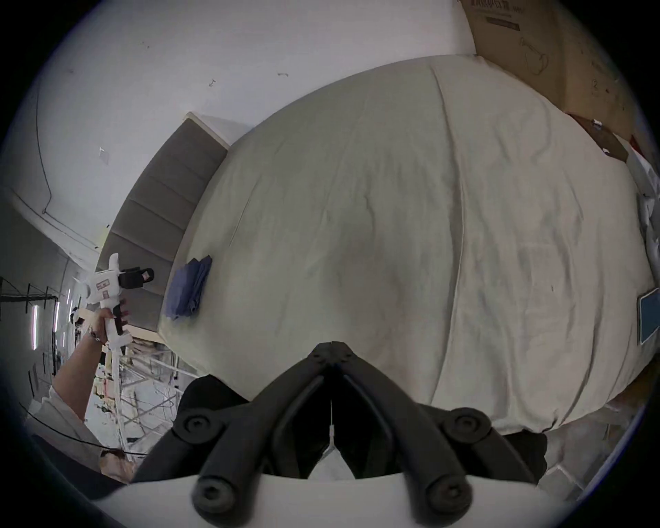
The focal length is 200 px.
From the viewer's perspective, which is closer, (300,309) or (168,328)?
(300,309)

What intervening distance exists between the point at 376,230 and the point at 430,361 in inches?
7.00

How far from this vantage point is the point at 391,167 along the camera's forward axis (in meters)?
0.289

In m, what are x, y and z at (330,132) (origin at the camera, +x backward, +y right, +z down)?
(-0.432, 0.002, -0.342)

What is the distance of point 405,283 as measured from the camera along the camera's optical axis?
21.6cm

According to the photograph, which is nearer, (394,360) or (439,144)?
(394,360)

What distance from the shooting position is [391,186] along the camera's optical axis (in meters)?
0.275

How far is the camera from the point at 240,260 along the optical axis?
39.4 centimetres

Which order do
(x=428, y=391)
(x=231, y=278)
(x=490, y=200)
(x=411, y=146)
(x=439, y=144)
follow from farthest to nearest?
(x=231, y=278)
(x=411, y=146)
(x=439, y=144)
(x=490, y=200)
(x=428, y=391)

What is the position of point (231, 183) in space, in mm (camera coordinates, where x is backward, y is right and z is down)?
(-630, -365, -302)

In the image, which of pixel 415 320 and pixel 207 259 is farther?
pixel 207 259

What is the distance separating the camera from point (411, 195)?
0.831 feet

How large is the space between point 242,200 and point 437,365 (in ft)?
1.891

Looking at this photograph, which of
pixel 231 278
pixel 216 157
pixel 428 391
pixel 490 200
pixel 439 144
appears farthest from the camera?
pixel 216 157

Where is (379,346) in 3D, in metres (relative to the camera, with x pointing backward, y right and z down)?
(-0.204, 0.056, 0.093)

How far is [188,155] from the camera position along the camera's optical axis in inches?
30.30

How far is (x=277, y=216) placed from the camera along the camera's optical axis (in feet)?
1.259

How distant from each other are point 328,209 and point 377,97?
422 millimetres

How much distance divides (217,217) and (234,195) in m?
0.093

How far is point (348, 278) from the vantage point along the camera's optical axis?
0.255 m

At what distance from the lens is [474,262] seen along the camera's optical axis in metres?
0.183

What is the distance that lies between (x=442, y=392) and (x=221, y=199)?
2.549 ft
